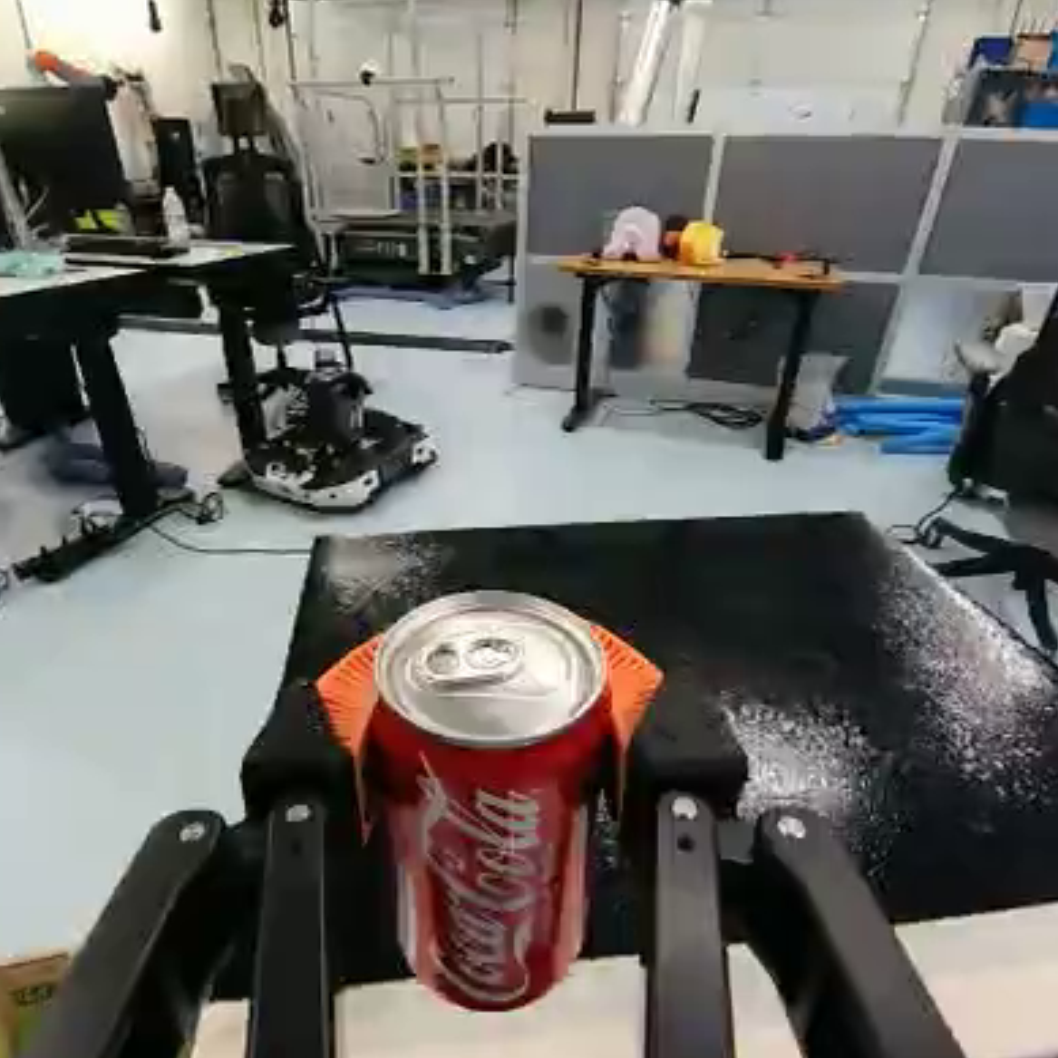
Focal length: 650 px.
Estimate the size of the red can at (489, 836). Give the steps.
True size ≈ 11.8 cm
Endpoints: (489, 591), (489, 1007)
Size in pixels = 1007 - 591 = 416 px
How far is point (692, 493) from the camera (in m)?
2.411
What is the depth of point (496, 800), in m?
0.146
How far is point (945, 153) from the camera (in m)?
2.504
